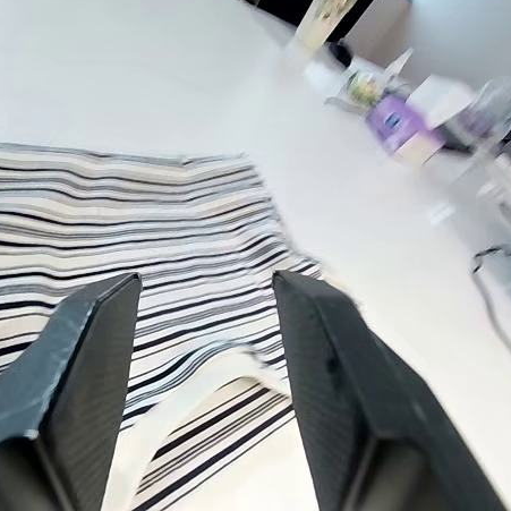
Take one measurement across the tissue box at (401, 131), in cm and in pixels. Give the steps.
True span ≈ 13.1 cm
Endpoints: (376, 106), (428, 158)
Span in pixels = √((428 − 376)² + (158 − 106)²) = 74 px
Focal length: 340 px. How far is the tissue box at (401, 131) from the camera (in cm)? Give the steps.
Depth = focal length × true span ÷ span in pixels = 340 × 13.1 ÷ 74 = 60.2 cm
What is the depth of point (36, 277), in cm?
19.1
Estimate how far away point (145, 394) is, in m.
0.183
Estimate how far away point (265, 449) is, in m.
0.196
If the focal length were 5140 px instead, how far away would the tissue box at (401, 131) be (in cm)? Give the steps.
Depth = focal length × true span ÷ span in pixels = 5140 × 13.1 ÷ 74 = 909.9 cm
